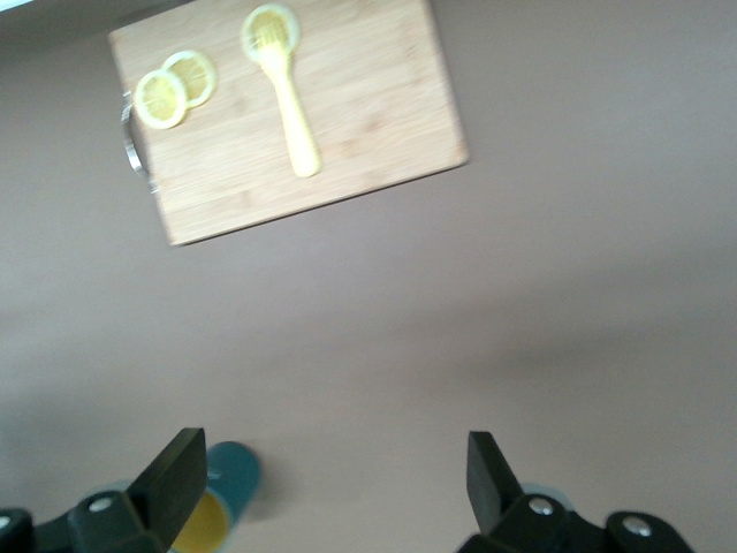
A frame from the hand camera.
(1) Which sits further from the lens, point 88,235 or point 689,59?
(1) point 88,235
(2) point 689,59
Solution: 1
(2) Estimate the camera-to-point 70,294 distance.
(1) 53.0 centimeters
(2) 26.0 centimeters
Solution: 1
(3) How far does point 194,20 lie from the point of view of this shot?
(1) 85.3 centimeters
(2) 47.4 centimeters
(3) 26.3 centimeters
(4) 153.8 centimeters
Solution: 2
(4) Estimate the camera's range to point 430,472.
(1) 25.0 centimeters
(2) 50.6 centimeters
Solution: 2
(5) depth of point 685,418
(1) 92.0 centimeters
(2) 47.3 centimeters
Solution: 2
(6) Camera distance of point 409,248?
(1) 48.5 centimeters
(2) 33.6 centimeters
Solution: 1
